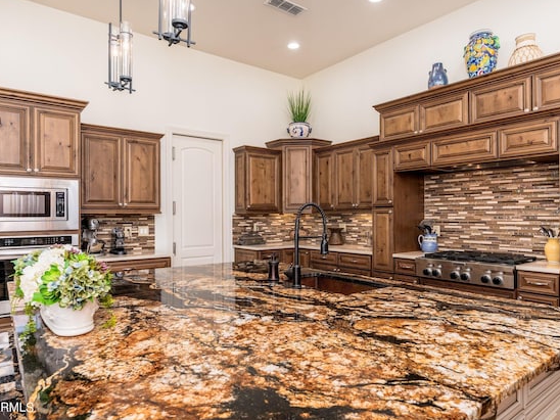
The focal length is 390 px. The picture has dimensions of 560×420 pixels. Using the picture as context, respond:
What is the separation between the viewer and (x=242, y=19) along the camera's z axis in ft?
14.2

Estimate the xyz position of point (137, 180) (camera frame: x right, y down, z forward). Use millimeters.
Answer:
(-1550, -323, 4325)

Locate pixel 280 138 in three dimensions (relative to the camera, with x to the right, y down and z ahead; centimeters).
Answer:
(1, -110, 606)

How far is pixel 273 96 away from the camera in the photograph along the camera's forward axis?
5.95 meters

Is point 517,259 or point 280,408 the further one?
point 517,259

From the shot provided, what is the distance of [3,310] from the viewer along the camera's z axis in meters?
3.41

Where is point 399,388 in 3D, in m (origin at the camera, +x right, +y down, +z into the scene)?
(0.27, 0.40, 0.89)

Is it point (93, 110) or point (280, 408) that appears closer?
point (280, 408)

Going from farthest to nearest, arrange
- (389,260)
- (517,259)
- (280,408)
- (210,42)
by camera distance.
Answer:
(210,42) → (389,260) → (517,259) → (280,408)

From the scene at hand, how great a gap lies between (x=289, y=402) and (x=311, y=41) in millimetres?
4754

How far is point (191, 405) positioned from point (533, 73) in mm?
3475

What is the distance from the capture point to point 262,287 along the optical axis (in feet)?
6.73

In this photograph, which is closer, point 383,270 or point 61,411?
point 61,411

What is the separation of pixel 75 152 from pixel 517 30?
14.2 feet

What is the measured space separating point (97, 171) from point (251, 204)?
6.36 ft

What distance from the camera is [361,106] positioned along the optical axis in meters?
5.25

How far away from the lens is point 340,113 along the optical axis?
5.56 metres

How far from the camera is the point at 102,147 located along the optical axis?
411 cm

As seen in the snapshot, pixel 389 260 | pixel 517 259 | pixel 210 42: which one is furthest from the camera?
pixel 210 42

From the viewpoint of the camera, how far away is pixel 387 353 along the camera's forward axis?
1.11m

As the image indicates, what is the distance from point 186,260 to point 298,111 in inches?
102

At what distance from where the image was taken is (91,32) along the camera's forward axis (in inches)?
173

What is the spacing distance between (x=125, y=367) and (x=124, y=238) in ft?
12.2
